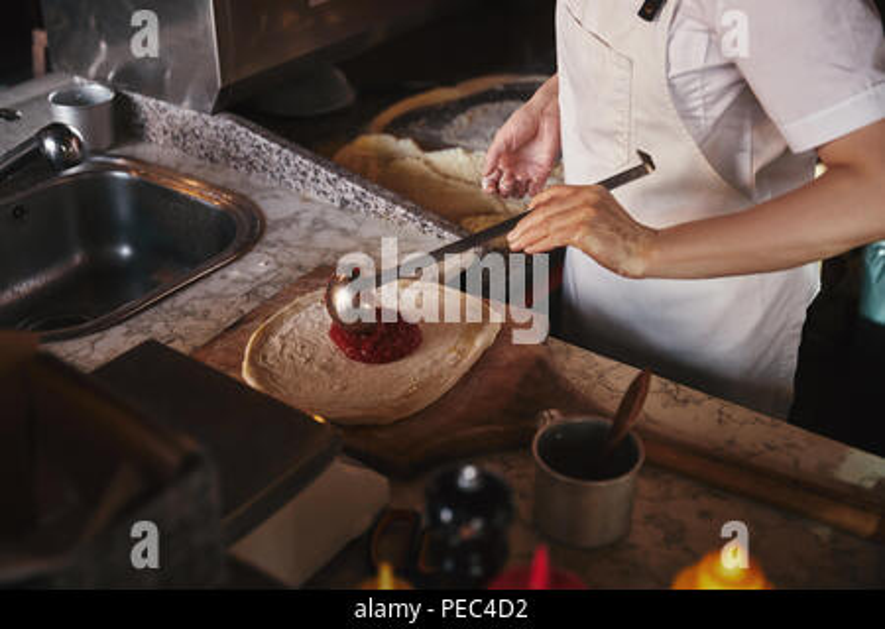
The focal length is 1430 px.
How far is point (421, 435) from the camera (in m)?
1.372
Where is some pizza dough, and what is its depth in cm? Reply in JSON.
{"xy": [358, 384], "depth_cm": 145.6}
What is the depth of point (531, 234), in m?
1.405
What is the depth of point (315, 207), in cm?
180.9
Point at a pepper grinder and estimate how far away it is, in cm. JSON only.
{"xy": [467, 525], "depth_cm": 108.0}
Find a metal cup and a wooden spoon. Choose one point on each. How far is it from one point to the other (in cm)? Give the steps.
Metal cup: pixel (583, 482), depth ≈ 119.6 cm
Wooden spoon: pixel (626, 413), depth ≈ 120.5 cm
Offset across the image ≈ 6.8 cm
Depth offset = 120.5 - 119.6 = 0.9 cm
Straight-line distance = √(offset across the image² + depth offset²) = √(6.8² + 0.9²) = 6.9 cm
